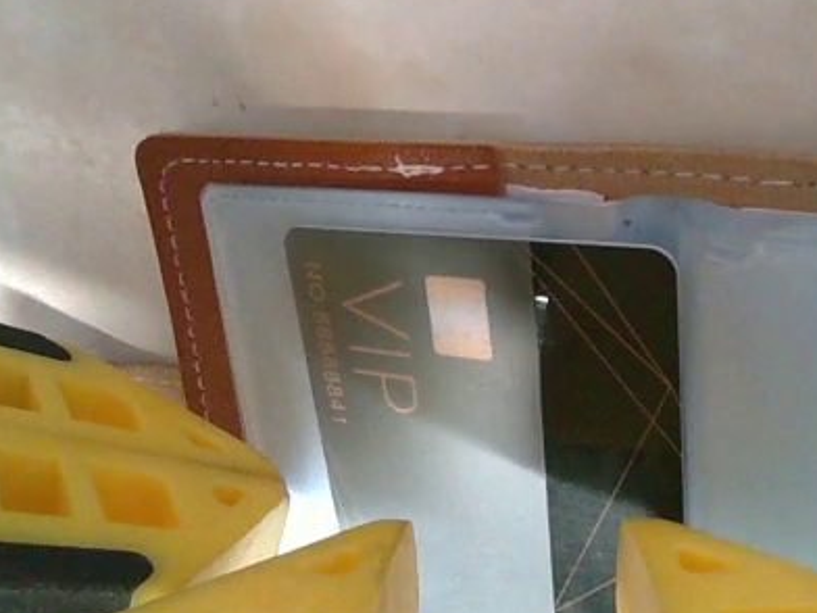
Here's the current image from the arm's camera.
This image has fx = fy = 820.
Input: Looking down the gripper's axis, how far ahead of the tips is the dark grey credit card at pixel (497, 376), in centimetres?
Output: 1.7 centimetres.
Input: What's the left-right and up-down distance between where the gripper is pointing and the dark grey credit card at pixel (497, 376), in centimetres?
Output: 0.3 centimetres to the left, then 1.4 centimetres up.
